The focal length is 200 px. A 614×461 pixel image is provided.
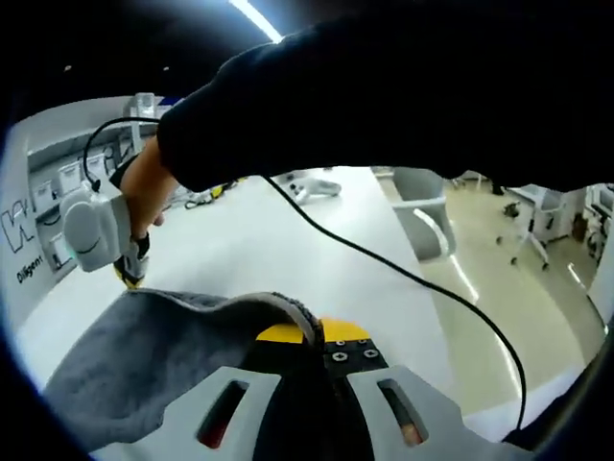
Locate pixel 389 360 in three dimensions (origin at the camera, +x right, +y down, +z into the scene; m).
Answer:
(0.049, 0.081, 0.100)

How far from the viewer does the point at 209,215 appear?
532 mm

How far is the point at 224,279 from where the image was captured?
0.686 feet

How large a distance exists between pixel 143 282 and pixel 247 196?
19.22 inches

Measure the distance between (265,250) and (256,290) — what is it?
0.085 metres

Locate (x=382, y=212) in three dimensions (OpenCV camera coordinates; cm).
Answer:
(11.9, -2.8, 32.0)

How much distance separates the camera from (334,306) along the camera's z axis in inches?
5.96

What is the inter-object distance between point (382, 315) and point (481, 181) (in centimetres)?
442.8

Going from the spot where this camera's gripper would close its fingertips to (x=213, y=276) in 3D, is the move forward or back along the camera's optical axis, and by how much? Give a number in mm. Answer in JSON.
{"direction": "forward", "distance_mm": 97}

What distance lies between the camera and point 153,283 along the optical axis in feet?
0.741

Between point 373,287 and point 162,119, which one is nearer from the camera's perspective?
point 162,119

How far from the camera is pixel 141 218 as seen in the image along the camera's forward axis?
150 mm

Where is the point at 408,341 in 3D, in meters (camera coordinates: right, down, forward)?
(0.065, 0.074, 0.109)

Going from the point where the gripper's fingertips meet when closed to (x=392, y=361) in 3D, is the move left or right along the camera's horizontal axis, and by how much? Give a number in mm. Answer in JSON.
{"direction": "right", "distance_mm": 53}

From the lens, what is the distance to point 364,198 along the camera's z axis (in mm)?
408

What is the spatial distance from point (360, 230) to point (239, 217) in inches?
11.16

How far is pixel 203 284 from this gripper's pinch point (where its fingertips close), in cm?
14.6

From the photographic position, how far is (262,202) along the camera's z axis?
53.6 cm

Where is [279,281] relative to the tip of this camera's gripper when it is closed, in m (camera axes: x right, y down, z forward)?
(-0.027, 0.000, 0.068)

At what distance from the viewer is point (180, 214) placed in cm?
69.4

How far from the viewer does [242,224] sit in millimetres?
389

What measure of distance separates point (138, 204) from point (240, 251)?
0.159 metres

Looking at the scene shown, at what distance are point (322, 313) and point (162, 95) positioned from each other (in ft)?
13.402

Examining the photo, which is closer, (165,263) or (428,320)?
(428,320)

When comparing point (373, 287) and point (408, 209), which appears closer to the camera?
point (373, 287)

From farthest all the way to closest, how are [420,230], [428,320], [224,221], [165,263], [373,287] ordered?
1. [420,230]
2. [224,221]
3. [165,263]
4. [373,287]
5. [428,320]

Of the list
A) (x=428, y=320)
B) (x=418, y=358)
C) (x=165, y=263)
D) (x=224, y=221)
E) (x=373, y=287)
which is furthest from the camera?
(x=224, y=221)
